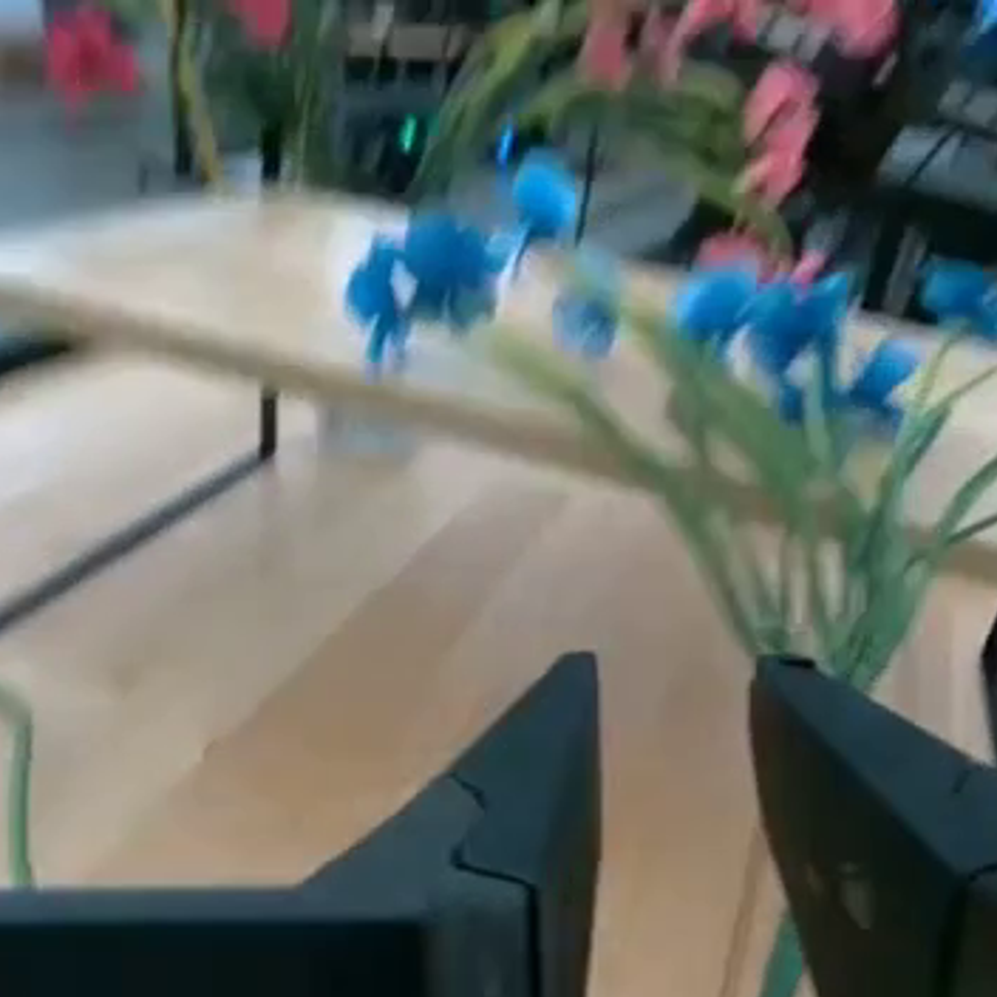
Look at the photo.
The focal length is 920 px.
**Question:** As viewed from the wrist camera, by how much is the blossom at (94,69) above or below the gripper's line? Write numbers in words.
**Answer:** Four inches up

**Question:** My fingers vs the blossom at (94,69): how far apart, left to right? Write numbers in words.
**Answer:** Eight inches to the left

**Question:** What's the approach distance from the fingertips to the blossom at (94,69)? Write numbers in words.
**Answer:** Twelve inches

